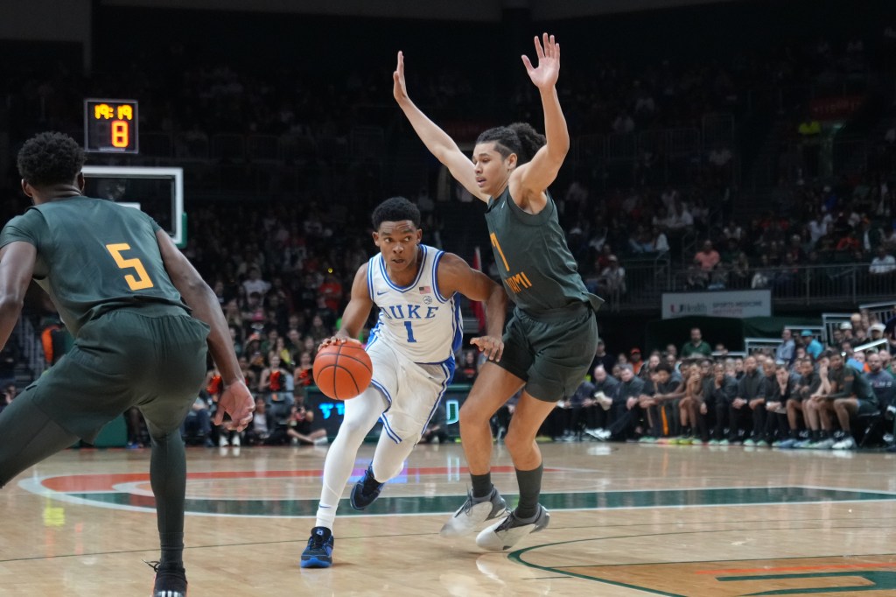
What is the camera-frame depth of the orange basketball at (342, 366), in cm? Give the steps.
Edges: (343, 340), (343, 401)
True span across the view ≈ 28.6 cm
Span in the image = 401 − 340 = 61 px
Focal length ≈ 1220 px
Distance from the camera = focal length × true span ÷ span in the image = 1220 × 28.6 ÷ 61 = 572.0 cm
